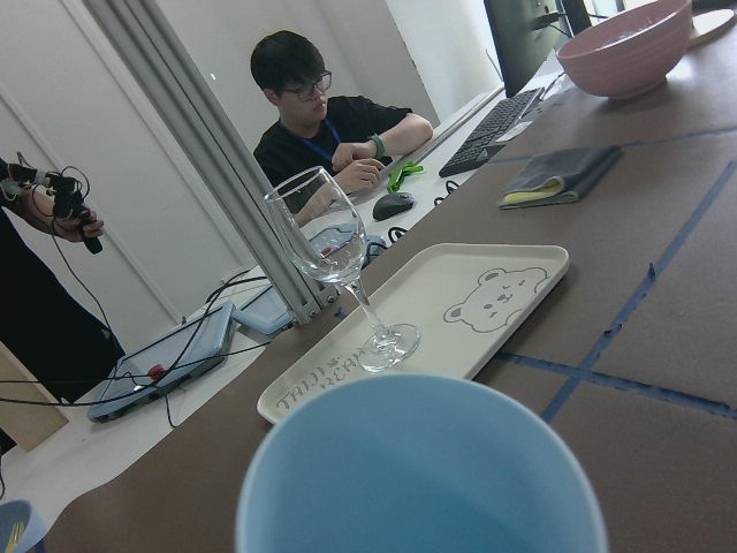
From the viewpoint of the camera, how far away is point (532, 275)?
1.777 feet

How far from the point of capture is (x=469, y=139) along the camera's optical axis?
1.38 m

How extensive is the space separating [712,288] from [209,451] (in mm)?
485

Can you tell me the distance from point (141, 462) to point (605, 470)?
0.49 m

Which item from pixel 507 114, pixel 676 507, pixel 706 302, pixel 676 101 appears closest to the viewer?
pixel 676 507

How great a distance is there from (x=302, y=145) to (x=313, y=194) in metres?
1.23

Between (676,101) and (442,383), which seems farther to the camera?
(676,101)

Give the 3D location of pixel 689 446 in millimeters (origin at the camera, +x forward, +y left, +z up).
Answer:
(313, -188, -98)

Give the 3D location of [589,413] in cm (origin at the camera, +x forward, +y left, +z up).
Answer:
(36.7, -15.1, -9.1)

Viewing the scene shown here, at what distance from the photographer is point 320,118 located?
1.62m

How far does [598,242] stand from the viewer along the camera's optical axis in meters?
0.54

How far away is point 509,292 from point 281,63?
46.86 inches

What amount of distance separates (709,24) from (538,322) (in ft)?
2.52

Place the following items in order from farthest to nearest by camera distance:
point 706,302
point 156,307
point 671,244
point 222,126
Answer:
point 156,307 → point 222,126 → point 671,244 → point 706,302

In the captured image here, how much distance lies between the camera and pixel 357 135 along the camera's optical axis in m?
1.70

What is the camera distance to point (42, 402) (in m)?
1.06

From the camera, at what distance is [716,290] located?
1.333ft

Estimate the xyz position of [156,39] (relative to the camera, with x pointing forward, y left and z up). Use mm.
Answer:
(560, 223, 251)

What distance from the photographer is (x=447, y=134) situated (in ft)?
5.17

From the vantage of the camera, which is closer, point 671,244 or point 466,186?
point 671,244

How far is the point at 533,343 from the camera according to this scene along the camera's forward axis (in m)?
0.46

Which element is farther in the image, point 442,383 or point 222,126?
point 222,126

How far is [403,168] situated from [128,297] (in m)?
1.54
